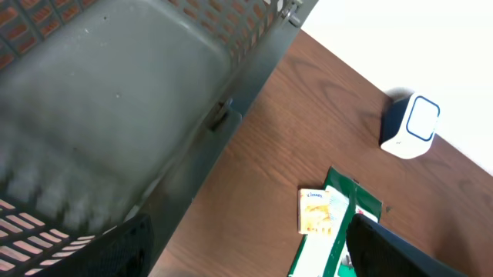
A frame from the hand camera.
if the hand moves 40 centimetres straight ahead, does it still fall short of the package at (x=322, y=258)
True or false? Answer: false
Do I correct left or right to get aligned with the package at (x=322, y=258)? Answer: right
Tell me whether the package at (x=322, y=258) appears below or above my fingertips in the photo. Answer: below
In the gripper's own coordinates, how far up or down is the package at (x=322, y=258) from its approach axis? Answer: down 29.8 centimetres
